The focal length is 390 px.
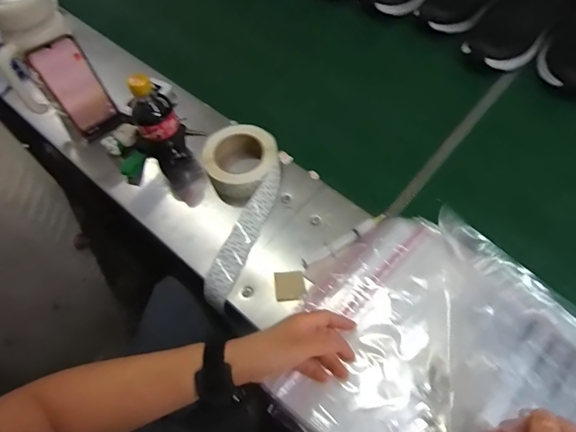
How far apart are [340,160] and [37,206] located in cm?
59.5

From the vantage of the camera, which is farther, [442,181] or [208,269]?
[442,181]

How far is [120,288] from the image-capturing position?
99.0 centimetres

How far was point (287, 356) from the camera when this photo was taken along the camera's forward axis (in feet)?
1.265

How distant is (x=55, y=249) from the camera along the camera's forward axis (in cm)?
77.0

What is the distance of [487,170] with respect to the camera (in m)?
0.778

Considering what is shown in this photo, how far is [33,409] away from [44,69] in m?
0.499

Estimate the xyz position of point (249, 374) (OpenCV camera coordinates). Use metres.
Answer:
(-0.039, 0.160, 0.390)

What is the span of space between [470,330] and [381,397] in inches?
5.24

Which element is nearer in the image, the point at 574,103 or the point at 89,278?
the point at 574,103

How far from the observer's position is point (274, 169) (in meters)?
0.599

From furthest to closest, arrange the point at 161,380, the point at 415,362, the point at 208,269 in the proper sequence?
the point at 208,269 > the point at 415,362 > the point at 161,380

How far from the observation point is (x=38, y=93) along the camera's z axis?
2.309 ft

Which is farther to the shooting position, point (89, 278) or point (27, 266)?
point (89, 278)

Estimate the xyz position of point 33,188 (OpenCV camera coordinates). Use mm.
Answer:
(-456, -50, 692)

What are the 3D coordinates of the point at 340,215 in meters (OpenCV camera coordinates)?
(0.081, 0.000, 0.602)

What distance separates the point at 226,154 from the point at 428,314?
1.304ft

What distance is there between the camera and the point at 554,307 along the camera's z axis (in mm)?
462

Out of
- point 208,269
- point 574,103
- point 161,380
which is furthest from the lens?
point 574,103

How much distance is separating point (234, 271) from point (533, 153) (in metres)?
0.622

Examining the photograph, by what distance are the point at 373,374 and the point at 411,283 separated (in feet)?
0.401

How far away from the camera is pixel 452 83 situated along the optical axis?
2.482 ft

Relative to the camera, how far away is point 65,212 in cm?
78.2
